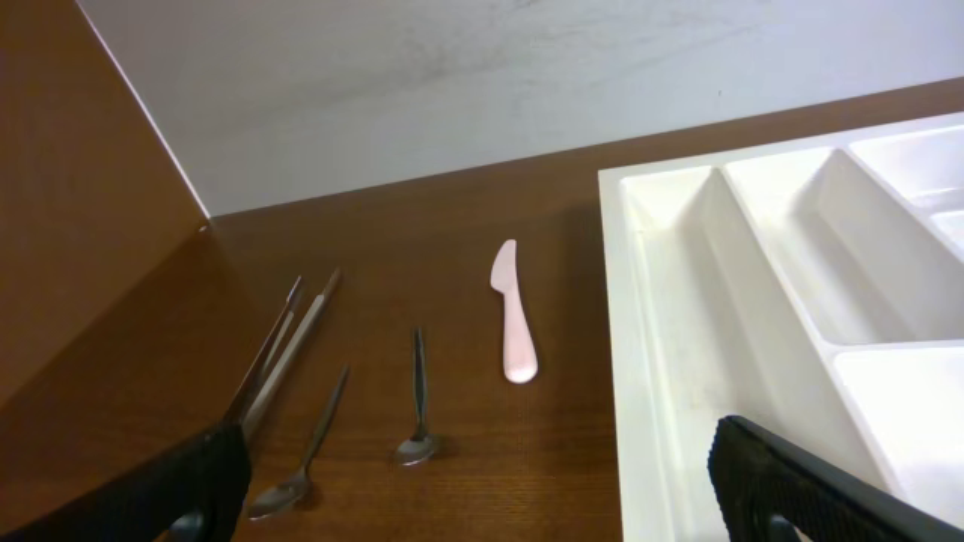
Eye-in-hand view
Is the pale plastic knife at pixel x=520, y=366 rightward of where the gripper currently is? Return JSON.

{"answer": true}

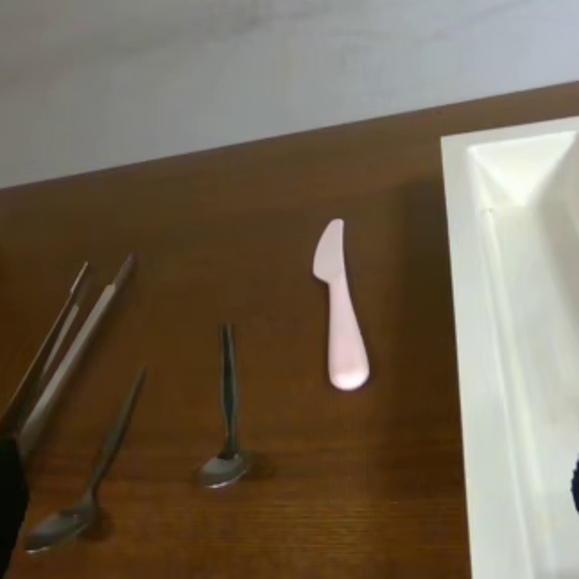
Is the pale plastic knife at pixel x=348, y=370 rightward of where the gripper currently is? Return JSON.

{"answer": true}

